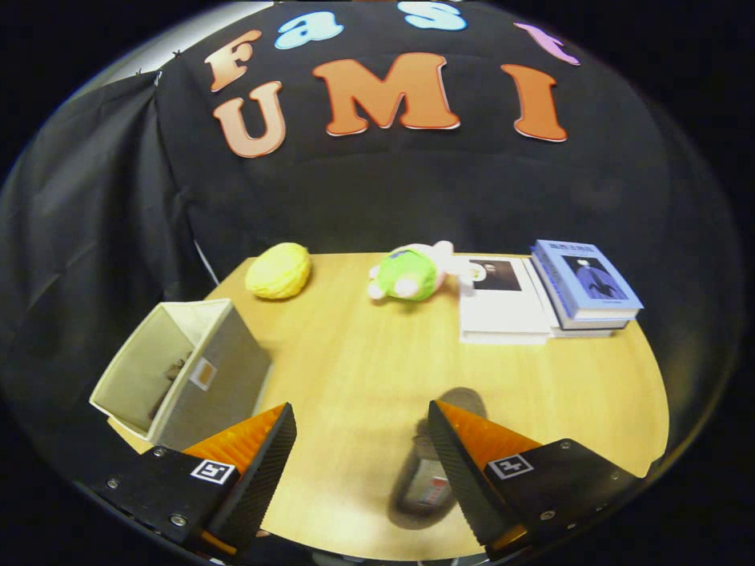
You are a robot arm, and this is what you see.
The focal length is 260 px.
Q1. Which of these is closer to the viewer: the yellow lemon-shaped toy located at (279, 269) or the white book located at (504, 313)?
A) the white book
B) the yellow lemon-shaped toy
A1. A)

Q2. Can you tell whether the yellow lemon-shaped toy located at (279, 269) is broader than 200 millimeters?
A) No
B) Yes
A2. A)

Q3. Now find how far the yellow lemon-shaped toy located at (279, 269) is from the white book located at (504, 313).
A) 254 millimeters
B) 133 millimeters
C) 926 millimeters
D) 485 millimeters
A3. D)

